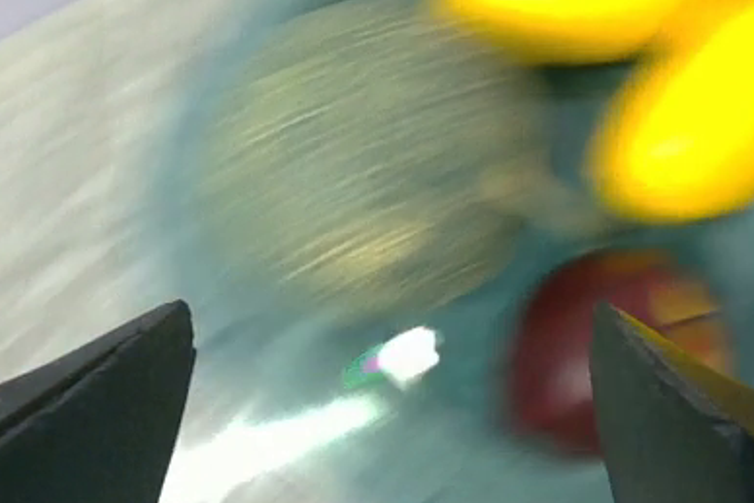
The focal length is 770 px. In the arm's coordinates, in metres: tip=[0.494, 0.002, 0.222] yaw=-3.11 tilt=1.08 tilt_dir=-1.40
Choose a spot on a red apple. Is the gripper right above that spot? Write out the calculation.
Red apple: pixel (558, 362)
Going straight down, the gripper lands at: (509, 349)
Offset right in the picture ~ 0.020 m
Offset up in the picture ~ -0.006 m
Picture right, in the arm's axes = (cos(yaw), sin(yaw)) = (cos(-3.11), sin(-3.11)) = (-1.000, -0.032)
Picture up, in the arm's axes = (-sin(yaw), cos(yaw)) = (0.032, -1.000)
Move = offset right * picture right + offset up * picture up = 0.020 * (-1.000, -0.032) + (-0.006) * (0.032, -1.000) = (-0.020, 0.005) m
Goal = tip + move = (0.494, 0.002) + (-0.020, 0.005) = (0.474, 0.007) m
Length of the move = sqrt((-0.020)**2 + 0.005**2) = 0.021 m
Lined up (within 0.02 m)? 0.021 >= 0.02, so no
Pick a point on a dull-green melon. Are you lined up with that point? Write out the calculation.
Dull-green melon: pixel (360, 154)
Going straight down, the gripper lands at: (509, 349)
Offset right in the picture ~ -0.035 m
Offset up in the picture ~ 0.060 m
Picture right, in the arm's axes = (cos(yaw), sin(yaw)) = (cos(-3.11), sin(-3.11)) = (-1.000, -0.032)
Picture up, in the arm's axes = (-sin(yaw), cos(yaw)) = (0.032, -1.000)
Move = offset right * picture right + offset up * picture up = -0.035 * (-1.000, -0.032) + 0.060 * (0.032, -1.000) = (0.037, -0.059) m
Goal = tip + move = (0.494, 0.002) + (0.037, -0.059) = (0.531, -0.057) m
Length of the move = sqrt(0.037**2 + (-0.059)**2) = 0.070 m
Lined up (within 0.02 m)? 0.070 >= 0.02, so no
